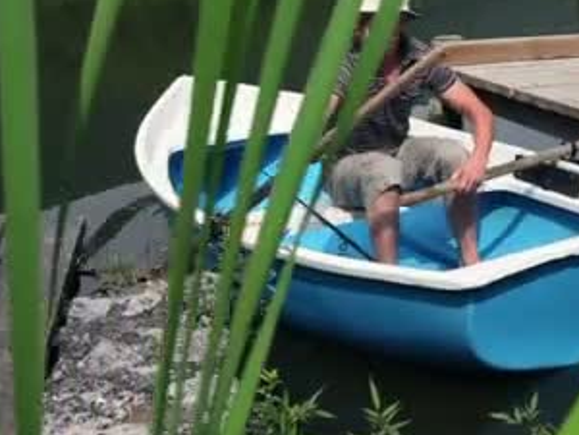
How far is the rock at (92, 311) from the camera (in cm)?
440.6
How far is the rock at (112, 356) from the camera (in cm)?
382.2
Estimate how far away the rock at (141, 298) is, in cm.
441.0
